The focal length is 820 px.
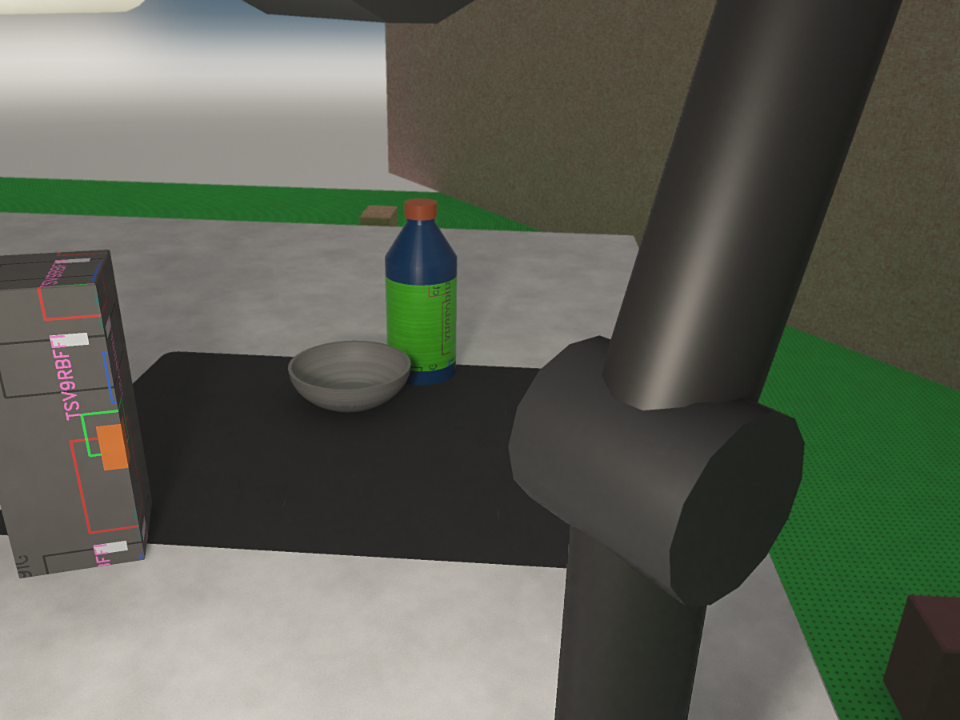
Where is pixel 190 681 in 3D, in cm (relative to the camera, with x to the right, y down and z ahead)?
(-15.9, 17.6, 44.7)

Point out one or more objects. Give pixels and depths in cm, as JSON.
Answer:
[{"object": "bottle", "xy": [422, 295], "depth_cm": 75.3}]

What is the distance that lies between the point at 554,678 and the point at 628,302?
271 millimetres

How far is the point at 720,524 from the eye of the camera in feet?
0.828

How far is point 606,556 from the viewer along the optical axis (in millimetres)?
277

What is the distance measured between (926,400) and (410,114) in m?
3.672

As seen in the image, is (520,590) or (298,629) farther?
(520,590)

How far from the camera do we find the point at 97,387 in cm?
48.5

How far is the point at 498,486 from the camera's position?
631 mm

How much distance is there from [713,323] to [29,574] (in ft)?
1.555

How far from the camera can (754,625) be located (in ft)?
1.631

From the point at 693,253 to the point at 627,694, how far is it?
0.527 ft

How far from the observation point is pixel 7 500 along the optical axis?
1.631 feet

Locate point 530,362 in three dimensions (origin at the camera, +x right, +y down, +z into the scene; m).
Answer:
(0.053, 0.002, 0.848)

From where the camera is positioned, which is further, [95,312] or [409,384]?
[409,384]

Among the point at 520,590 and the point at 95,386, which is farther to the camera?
the point at 520,590

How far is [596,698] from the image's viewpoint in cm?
30.1

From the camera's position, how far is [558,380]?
28.1cm
